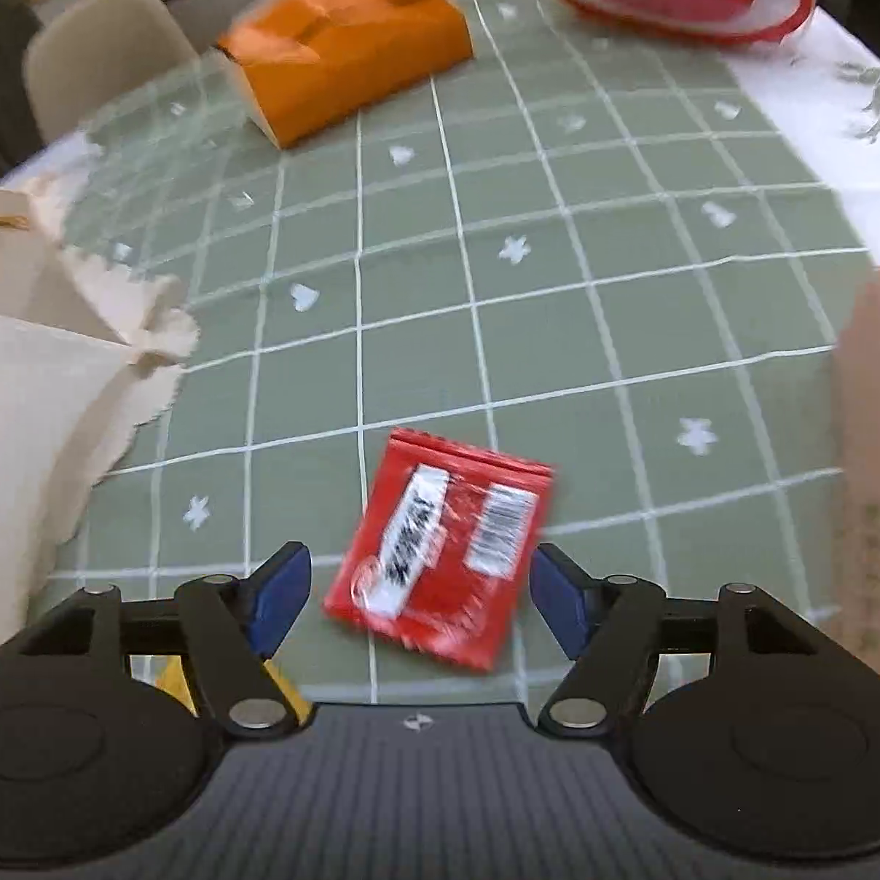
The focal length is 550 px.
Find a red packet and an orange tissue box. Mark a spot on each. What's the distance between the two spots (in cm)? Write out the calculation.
Red packet: pixel (441, 553), depth ≈ 17.9 cm
Orange tissue box: pixel (346, 56), depth ≈ 28.0 cm
Difference across the image ≈ 27.7 cm
Depth difference = 28.0 - 17.9 = 10.1 cm
Straight-line distance = √(difference across the image² + depth difference²) = √(27.7² + 10.1²) = 29.5 cm
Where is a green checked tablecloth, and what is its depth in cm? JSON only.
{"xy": [557, 340], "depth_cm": 21.1}
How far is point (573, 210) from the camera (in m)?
0.238
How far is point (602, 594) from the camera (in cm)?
9.1
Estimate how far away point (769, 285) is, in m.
0.196
